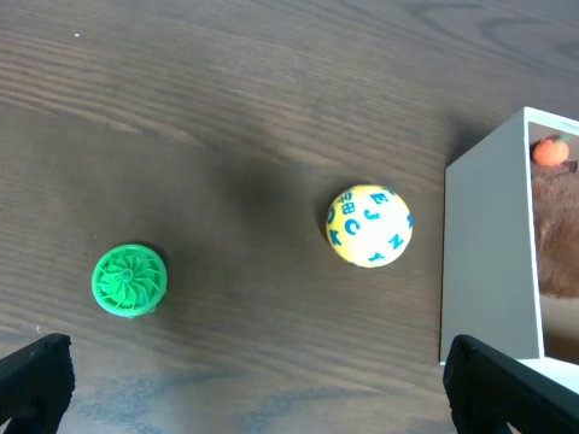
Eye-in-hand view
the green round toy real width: 2 inches
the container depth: 11 inches
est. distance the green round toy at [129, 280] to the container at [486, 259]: 10 inches
